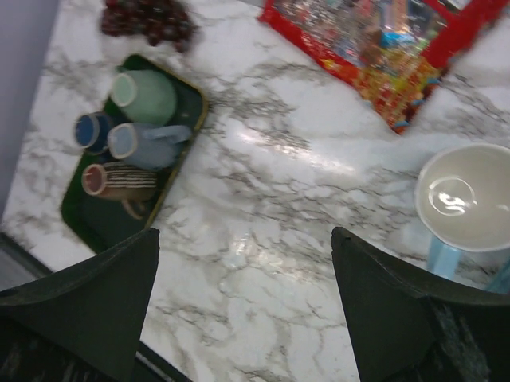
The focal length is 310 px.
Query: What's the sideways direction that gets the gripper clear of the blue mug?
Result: right
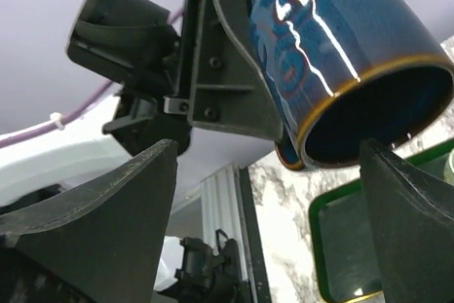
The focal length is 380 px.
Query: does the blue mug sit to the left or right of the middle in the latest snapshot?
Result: right
